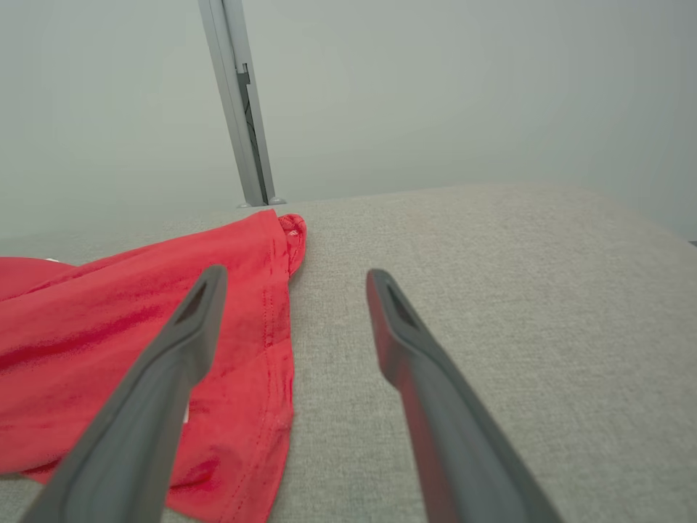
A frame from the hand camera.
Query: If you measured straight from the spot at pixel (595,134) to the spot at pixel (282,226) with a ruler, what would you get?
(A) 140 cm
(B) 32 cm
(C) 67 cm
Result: C
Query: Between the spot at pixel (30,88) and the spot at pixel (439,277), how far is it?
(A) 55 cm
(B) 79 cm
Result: B
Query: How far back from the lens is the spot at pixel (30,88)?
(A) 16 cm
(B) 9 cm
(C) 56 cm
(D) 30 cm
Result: C
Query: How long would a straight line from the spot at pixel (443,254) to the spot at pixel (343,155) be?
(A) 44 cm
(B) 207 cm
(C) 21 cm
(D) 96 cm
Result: A
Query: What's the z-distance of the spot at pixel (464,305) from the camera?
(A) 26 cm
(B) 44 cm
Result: A
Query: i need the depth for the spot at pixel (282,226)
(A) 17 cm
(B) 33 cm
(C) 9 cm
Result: B
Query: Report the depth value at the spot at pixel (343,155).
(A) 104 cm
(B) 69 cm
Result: B
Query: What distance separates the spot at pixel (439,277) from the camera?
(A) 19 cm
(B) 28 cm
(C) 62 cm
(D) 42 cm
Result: B
